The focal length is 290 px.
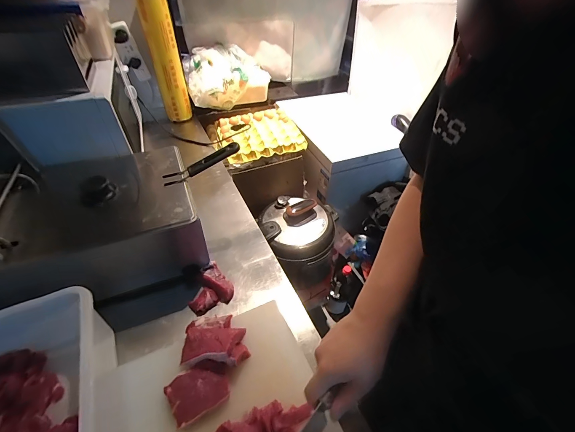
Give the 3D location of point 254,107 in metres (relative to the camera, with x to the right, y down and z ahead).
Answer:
(-0.143, -0.471, 1.242)

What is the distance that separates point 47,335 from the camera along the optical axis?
47.3 cm

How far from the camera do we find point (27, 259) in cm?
44.8

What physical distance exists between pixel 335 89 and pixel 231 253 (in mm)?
1049

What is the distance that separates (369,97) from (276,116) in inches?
21.06

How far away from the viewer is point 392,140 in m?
1.429

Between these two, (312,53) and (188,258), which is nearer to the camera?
(188,258)

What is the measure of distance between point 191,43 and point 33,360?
3.787 ft

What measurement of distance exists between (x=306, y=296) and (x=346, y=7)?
120.9 centimetres

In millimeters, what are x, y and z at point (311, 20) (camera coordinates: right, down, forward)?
(96, -795, 1167)

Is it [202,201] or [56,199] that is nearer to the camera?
[56,199]

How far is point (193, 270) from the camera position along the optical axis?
60.0 cm

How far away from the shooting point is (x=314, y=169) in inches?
41.96

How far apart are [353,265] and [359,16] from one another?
3.402 feet

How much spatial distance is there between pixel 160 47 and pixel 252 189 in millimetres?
508

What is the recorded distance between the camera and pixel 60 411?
1.419ft

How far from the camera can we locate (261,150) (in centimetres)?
98.4

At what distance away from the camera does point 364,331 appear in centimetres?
36.1

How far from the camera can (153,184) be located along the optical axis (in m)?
0.595

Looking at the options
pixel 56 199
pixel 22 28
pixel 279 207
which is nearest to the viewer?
pixel 56 199

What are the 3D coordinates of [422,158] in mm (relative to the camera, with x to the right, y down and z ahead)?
(190, -81, 404)

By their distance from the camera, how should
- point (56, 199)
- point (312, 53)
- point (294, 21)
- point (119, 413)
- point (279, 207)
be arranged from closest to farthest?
point (119, 413), point (56, 199), point (279, 207), point (294, 21), point (312, 53)

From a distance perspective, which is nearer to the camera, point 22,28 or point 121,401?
point 121,401
